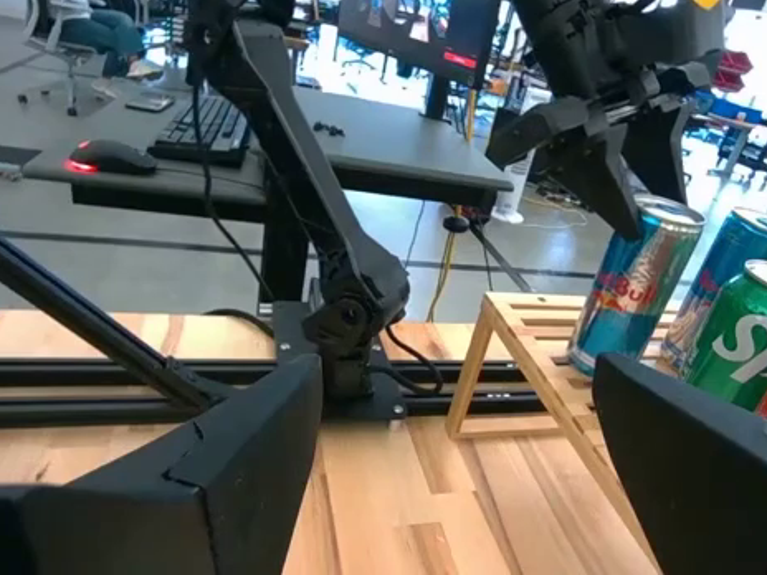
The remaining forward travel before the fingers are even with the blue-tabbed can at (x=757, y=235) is 27.4 centimeters.
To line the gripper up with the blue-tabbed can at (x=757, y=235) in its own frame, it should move 23.7 centimeters to the right and 4.8 centimeters down.
